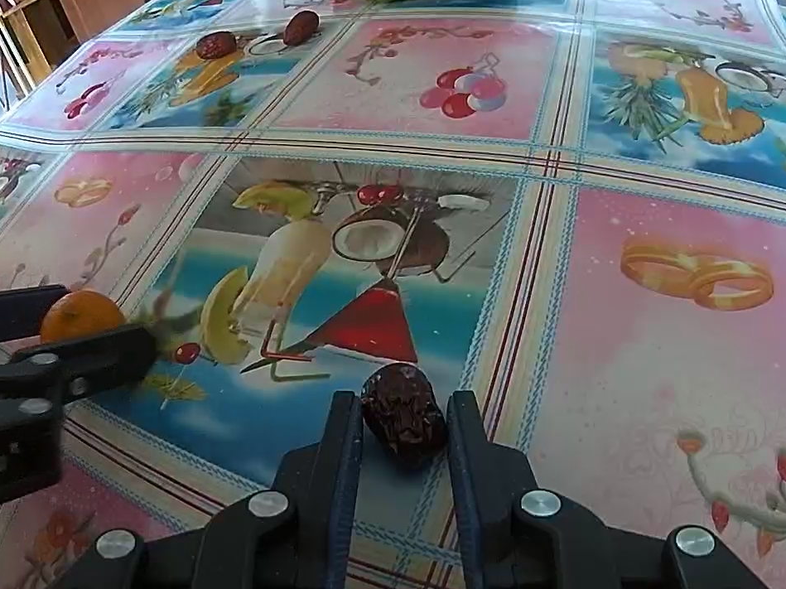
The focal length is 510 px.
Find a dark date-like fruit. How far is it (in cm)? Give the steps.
Position in the image: (402, 411)
Edge pixels: (383, 366), (423, 466)
Size in pixels = √((423 - 383)² + (466 - 366)²) = 108 px
Actual size ≈ 2.7 cm
Depth = focal length × actual size / size in pixels = 510 × 2.7 / 108 = 12.8 cm
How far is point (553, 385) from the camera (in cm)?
12.8
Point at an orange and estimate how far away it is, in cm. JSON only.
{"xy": [79, 314], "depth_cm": 14.1}
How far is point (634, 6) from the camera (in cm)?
27.1
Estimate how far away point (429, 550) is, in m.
0.107
